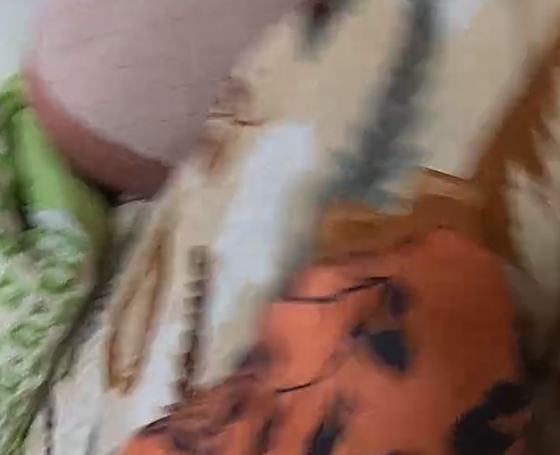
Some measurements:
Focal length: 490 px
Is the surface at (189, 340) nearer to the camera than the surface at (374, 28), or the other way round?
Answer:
The surface at (374, 28)
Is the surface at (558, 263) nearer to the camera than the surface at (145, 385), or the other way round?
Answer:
The surface at (558, 263)
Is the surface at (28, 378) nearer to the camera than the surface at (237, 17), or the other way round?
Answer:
The surface at (237, 17)
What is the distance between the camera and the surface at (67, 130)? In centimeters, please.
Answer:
Approx. 49.5 cm
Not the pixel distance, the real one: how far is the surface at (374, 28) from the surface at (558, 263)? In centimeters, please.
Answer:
Approx. 18.3 cm
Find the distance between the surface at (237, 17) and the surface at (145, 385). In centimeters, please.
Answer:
Approx. 31.2 cm
